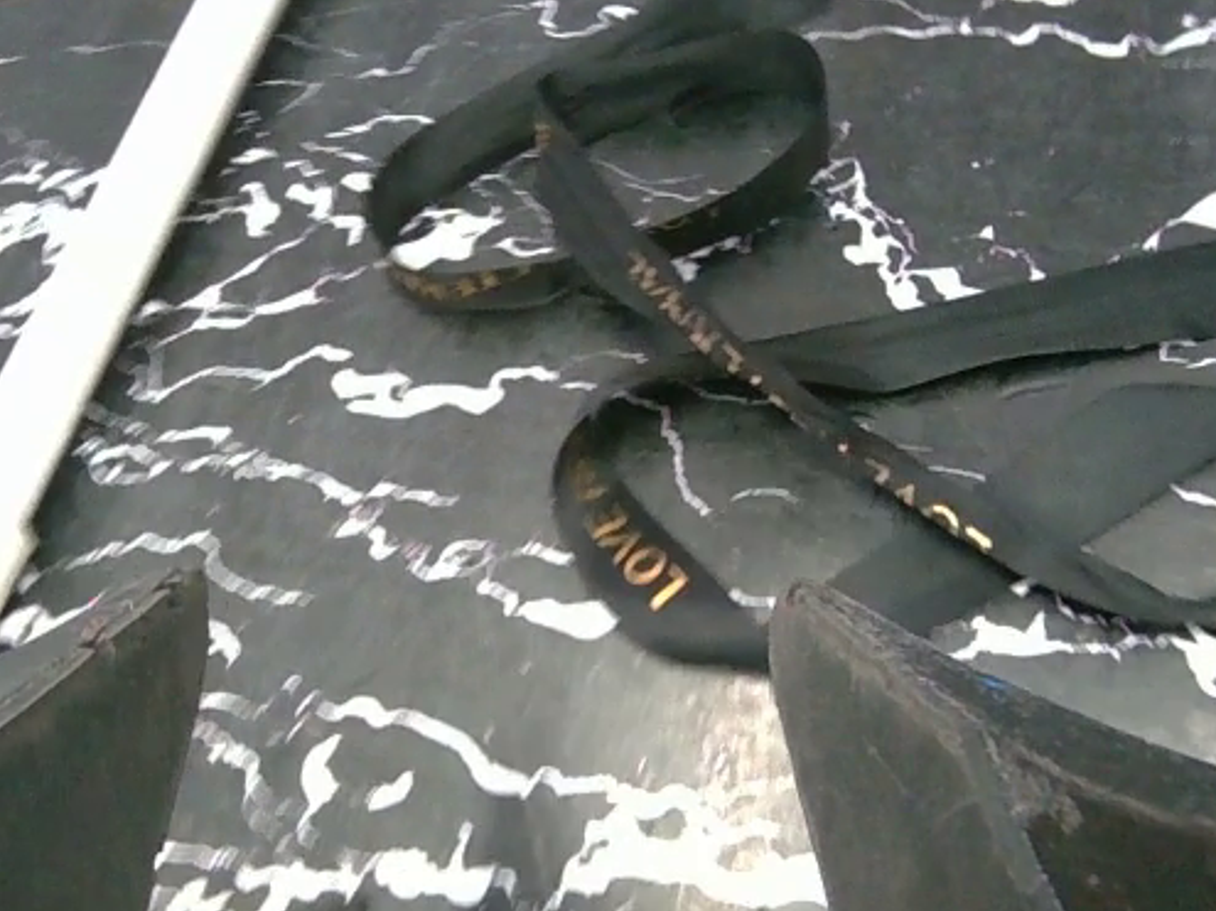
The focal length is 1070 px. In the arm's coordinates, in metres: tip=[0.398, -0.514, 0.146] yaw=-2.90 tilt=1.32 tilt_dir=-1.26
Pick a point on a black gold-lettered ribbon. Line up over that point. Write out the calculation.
Black gold-lettered ribbon: at (706, 47)
Where the gripper would land: (627, 748)
Gap right in the image: about 0.036 m
Gap up in the image: about 0.202 m
Image right, in the arm's axes = (cos(yaw), sin(yaw)) = (cos(-2.90), sin(-2.90)) = (-0.971, -0.239)
Image up, in the arm's axes = (-sin(yaw), cos(yaw)) = (0.239, -0.971)
Move = gap right * image right + gap up * image up = 0.036 * (-0.971, -0.239) + 0.202 * (0.239, -0.971) = (0.013, -0.205) m
New position = tip + move = (0.398, -0.514) + (0.013, -0.205) = (0.411, -0.719) m
Distance to move = sqrt(0.013^2 + (-0.205)^2) = 0.205 m
Lined up already (within 0.02 m)? 0.205 >= 0.02, so no
